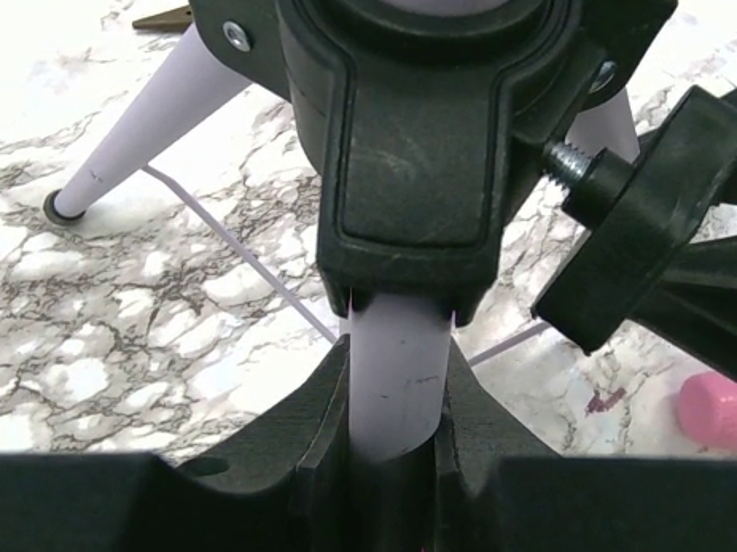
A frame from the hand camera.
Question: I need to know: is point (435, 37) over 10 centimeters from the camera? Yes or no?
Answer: No.

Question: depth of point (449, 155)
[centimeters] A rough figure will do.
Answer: Approximately 6 centimeters.

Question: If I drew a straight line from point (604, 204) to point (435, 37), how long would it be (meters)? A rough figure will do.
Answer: Approximately 0.03 meters.

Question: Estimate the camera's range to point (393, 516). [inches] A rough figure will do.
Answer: Approximately 4 inches.

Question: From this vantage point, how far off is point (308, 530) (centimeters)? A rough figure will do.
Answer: Approximately 6 centimeters.

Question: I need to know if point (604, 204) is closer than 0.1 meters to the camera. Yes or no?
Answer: Yes.

